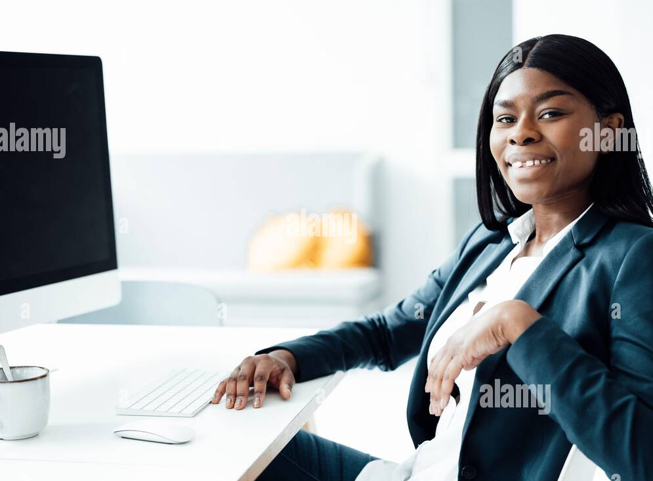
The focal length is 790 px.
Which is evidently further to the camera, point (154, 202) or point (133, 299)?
point (154, 202)

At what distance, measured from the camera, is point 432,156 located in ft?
15.3

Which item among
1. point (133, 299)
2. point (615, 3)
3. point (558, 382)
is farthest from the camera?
point (615, 3)

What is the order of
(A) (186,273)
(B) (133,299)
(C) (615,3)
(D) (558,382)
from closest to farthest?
(D) (558,382) < (B) (133,299) < (C) (615,3) < (A) (186,273)

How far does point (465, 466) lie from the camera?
1155mm

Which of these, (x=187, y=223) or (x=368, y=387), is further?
(x=187, y=223)

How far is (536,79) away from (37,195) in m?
0.89

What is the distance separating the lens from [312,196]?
15.8 feet

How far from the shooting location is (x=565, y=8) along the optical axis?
3.70m

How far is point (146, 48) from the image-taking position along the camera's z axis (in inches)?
198

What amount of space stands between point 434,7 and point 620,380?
3889mm

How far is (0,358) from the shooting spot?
1110 mm

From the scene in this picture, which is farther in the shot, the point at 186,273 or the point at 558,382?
the point at 186,273

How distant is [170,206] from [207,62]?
93cm

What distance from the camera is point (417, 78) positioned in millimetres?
4665

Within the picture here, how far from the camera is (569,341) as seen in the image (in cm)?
104

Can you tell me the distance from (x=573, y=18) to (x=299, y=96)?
179cm

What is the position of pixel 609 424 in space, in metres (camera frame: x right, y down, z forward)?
(0.35, 0.22, 0.96)

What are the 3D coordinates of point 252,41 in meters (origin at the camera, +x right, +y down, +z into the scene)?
(-0.45, -1.22, 4.87)

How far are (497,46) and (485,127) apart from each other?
3.25 m

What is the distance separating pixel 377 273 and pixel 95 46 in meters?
2.34

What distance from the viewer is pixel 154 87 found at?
505 centimetres

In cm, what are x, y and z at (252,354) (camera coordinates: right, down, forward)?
(-14, 21, 145)
